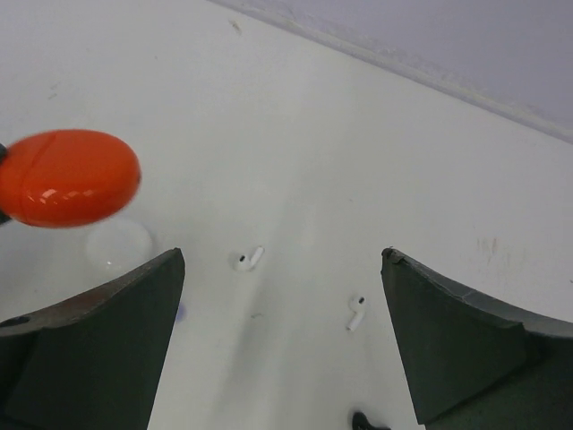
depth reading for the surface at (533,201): 43.4cm
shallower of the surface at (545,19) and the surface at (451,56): the surface at (545,19)
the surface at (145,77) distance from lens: 38.6cm
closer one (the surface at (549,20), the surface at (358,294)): the surface at (358,294)
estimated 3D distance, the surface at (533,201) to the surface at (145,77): 48.8cm
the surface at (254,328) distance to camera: 28.0cm
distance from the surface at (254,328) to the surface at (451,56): 43.3cm
